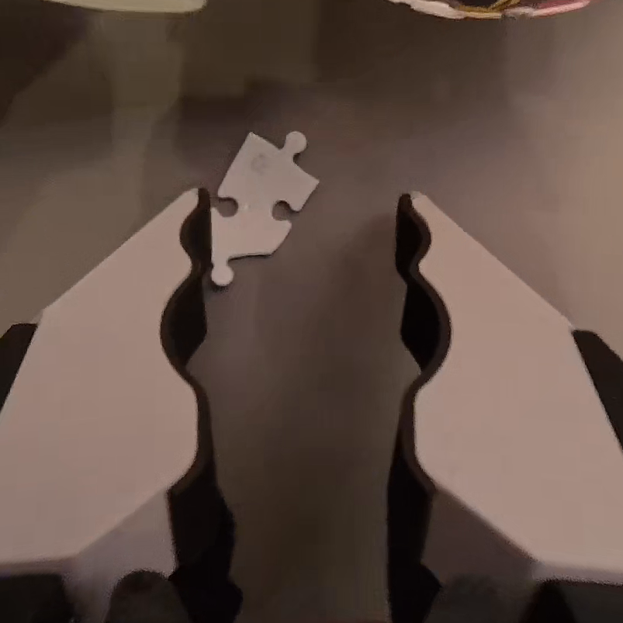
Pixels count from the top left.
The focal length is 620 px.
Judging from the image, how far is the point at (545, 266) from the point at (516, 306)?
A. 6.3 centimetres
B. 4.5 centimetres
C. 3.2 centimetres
A. 6.3 centimetres
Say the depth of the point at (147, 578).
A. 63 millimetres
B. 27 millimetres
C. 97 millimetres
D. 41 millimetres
A. 63 millimetres
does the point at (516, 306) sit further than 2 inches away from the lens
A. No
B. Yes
B. Yes
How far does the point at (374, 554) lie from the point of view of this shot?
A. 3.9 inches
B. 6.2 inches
B. 6.2 inches
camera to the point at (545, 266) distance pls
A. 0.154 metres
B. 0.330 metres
A. 0.154 metres
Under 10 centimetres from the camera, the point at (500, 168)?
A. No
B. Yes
A. No
